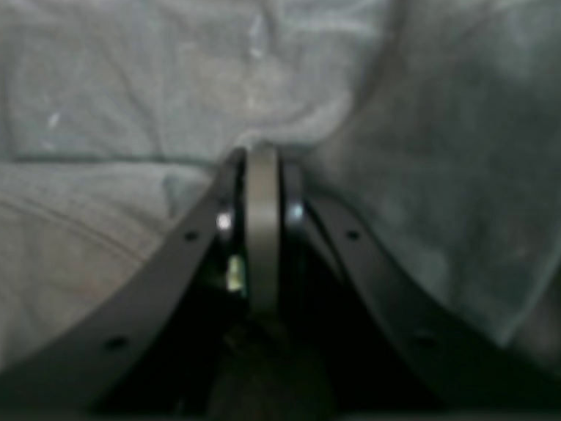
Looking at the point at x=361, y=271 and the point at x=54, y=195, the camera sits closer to the point at x=361, y=271.
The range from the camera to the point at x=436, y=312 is 6.4 centimeters.
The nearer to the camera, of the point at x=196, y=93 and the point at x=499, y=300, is the point at x=499, y=300.
